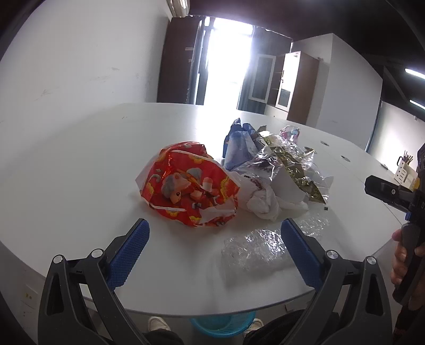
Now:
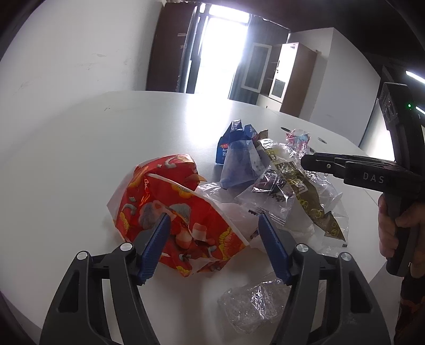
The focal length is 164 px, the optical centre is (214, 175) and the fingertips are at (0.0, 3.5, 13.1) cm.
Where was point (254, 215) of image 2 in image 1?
[248, 178]
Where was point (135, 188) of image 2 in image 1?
[161, 162]
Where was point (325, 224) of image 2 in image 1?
[308, 190]
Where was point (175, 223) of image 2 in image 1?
[190, 186]
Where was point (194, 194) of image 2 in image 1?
[204, 159]
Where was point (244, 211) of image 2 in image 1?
[240, 174]
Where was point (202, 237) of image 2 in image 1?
[209, 188]
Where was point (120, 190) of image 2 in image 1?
[147, 168]
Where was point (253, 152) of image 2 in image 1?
[249, 140]
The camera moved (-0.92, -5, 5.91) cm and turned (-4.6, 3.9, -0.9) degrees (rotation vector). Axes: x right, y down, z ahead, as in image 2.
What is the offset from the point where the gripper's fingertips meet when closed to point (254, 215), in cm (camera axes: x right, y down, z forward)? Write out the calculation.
In image 1: (248, 178)
Lens distortion: small
With the camera's turn undone = (248, 178) rotated by (4.6, -3.9, 0.9) degrees = (237, 165)
Parallax in y = 165 − 215 = -50 px
Pixels from centre = 165 − 175 = -10 px
Depth = (focal length × move down − pixels from centre × move ahead) / parallax = (164 × (-5) − (-10) × 5.91) / (-50) = (-820 − (-59.1)) / (-50) = -760.9 / (-50) = 15.2 cm
Right of the camera ≈ 3.8 cm
Down from the camera ≈ 3.9 cm
From the fingertips = (right, down, depth) − fingertips = (3.8, 3.9, 15.2) − (0.0, 3.5, 13.1) = (3.8, 0.4, 2.1) cm
Is that point where the fingertips would close? no
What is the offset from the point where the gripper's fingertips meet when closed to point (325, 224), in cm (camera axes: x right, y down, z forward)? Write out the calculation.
In image 1: (308, 190)
Lens distortion: too large to triangulate
Estimated depth ≈ 13.6 cm
Right of the camera ≈ 11.5 cm
Down from the camera ≈ 5.1 cm
From the fingertips = (right, down, depth) − fingertips = (11.5, 5.1, 13.6) − (0.0, 3.5, 13.1) = (11.5, 1.6, 0.5) cm
Is that point where the fingertips would close? no
